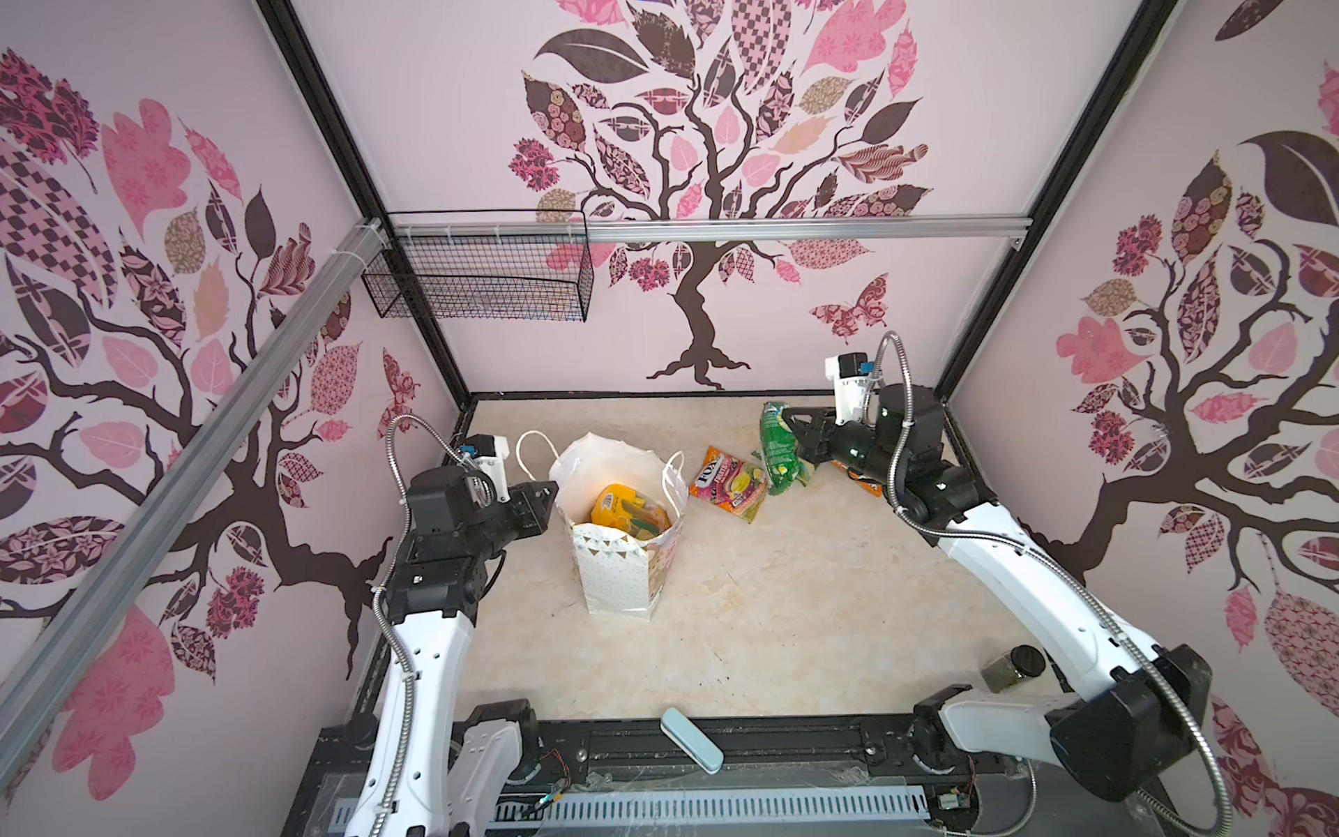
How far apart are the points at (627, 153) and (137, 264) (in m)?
0.65
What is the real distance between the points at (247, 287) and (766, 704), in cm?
94.2
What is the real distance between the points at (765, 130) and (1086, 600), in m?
0.79
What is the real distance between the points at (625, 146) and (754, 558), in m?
0.76
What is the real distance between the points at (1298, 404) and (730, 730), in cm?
81.1
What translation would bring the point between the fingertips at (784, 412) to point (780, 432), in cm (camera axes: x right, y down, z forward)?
-0.5, 2.9, -0.1
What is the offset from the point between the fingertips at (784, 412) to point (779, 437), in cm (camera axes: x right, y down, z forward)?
-0.7, 3.7, 0.2
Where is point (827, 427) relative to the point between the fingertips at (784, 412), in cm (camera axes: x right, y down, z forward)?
3.6, 2.4, -9.8
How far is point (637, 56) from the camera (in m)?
0.75
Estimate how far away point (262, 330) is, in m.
0.68
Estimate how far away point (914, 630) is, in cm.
88.2
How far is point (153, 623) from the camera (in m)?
0.54
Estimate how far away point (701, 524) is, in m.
1.01
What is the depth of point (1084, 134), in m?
0.81
